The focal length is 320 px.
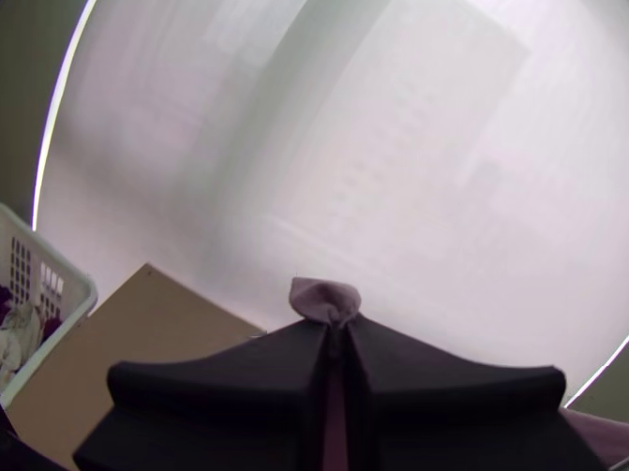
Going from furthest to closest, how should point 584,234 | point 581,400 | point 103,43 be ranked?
point 581,400 → point 584,234 → point 103,43

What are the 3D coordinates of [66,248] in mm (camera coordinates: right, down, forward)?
(-673, 35, 683)

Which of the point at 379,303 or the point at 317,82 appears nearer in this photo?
the point at 317,82

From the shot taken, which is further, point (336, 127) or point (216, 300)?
point (216, 300)

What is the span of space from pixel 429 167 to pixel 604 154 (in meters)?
0.464

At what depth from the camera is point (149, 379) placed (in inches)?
1.57

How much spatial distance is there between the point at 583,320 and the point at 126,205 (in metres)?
1.236

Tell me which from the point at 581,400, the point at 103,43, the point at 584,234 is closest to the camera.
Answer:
the point at 103,43

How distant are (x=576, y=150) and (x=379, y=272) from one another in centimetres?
52.8

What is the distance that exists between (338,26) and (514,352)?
88.2 cm

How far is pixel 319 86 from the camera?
52.6cm

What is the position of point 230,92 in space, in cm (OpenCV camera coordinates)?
(-15.7, -26.1, 53.7)

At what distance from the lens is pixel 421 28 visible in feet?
1.541

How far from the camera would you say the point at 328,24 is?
482mm

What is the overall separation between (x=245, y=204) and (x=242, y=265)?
0.432ft

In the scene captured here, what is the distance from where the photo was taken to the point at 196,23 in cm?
48.7

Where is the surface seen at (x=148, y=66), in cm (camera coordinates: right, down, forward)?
(-33.7, -33.6, 52.0)

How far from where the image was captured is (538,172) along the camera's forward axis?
546 mm

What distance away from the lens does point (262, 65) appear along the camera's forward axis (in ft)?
1.694

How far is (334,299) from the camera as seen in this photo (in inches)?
4.09

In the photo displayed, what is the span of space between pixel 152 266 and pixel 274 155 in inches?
14.50

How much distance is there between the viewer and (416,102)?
524 mm
